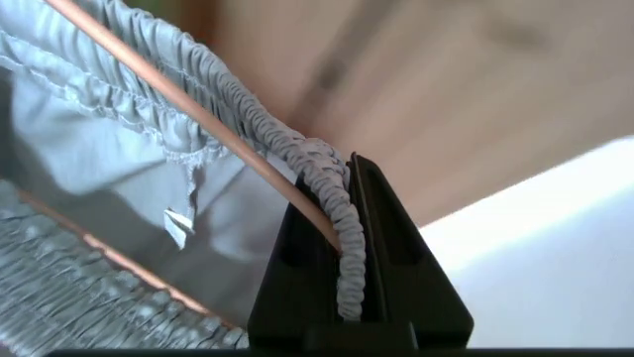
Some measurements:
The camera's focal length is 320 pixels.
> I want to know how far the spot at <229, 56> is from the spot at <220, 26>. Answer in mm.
78 mm.
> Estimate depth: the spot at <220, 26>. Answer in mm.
710 mm.
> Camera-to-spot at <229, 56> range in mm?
776 mm.
